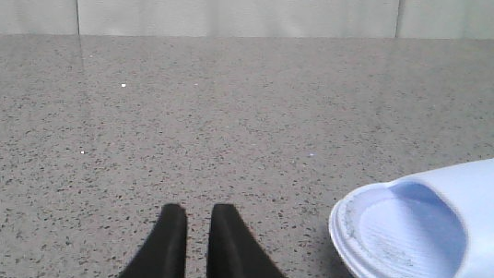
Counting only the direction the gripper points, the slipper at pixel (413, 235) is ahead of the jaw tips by 0.08 meters.
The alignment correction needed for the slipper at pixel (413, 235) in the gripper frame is 0.10 meters to the right and 0.06 meters down.
